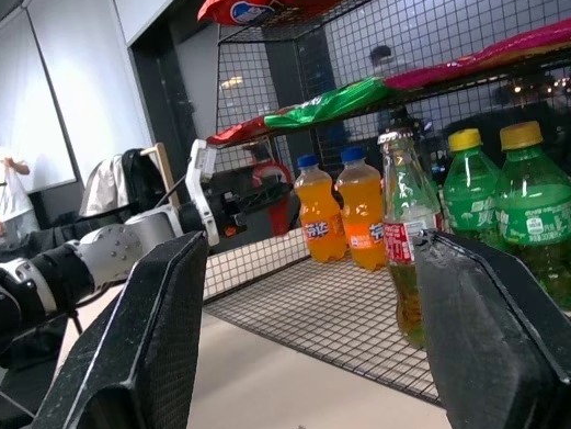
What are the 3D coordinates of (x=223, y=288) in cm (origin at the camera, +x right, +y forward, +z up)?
(-9.5, 65.8, -11.2)

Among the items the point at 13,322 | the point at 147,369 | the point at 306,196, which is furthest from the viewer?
the point at 306,196

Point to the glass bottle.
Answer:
(404, 238)

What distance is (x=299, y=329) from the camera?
46.0 centimetres

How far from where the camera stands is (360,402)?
13.13 inches

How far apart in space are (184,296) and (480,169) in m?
0.393

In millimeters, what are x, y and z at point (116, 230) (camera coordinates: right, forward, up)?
(-166, 418, -16)

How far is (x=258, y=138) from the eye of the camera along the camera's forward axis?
491 mm

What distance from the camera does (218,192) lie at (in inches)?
18.26

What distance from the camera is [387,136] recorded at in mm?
355

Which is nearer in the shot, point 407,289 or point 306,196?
point 407,289

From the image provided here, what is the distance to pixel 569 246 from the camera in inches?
14.09

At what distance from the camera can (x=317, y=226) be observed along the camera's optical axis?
2.031 feet

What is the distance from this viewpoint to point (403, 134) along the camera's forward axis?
1.158ft

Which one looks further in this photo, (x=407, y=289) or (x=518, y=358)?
(x=407, y=289)

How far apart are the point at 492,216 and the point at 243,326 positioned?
0.289 m

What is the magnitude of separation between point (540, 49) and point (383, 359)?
0.867 feet

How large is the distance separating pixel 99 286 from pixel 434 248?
37.8cm
